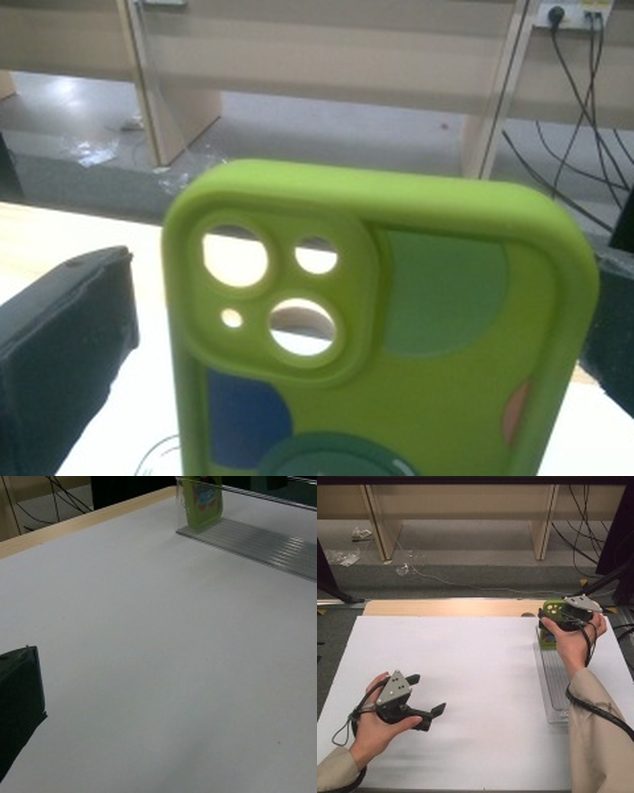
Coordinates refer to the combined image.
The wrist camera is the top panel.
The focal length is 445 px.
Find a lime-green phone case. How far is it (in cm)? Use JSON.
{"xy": [449, 395], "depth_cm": 8.4}
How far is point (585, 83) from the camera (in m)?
1.254
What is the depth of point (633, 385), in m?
0.076
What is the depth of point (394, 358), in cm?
8.3
